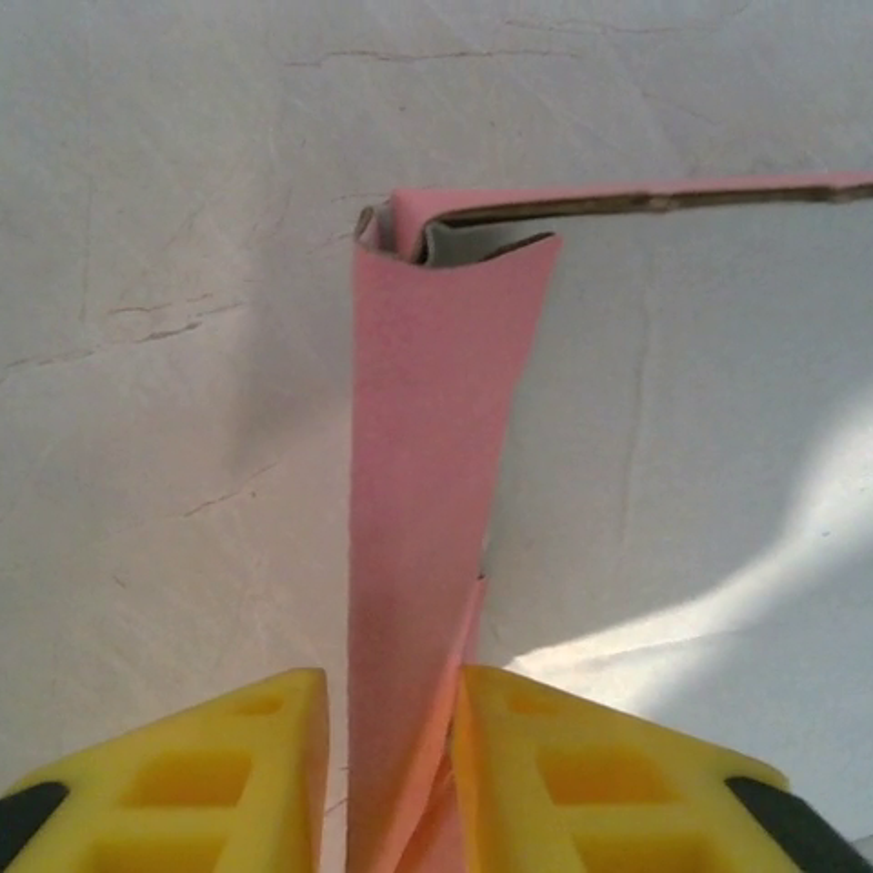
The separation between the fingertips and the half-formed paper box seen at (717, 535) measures 3.8in.
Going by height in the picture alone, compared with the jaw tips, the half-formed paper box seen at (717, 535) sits higher.
